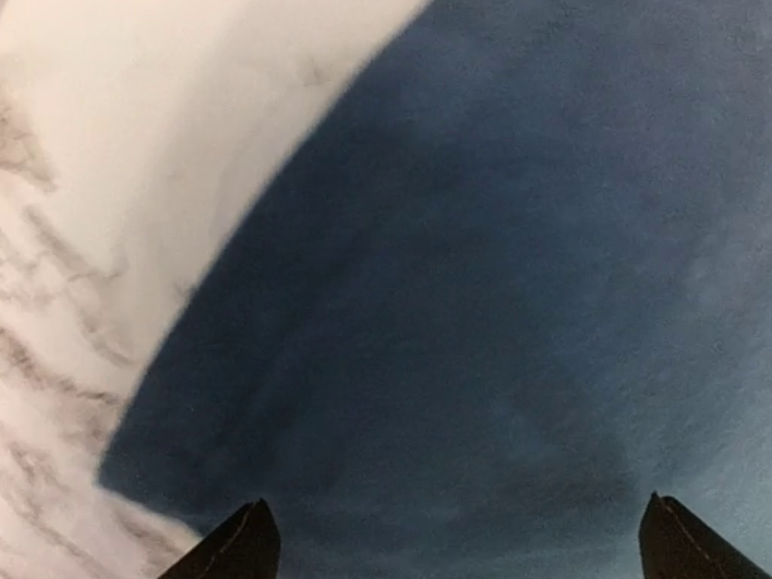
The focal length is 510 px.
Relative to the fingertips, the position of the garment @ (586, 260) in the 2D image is higher.
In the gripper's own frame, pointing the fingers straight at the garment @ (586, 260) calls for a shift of 0.9 inches right and 2.0 inches up.
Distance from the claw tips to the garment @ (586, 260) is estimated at 2.4 inches.
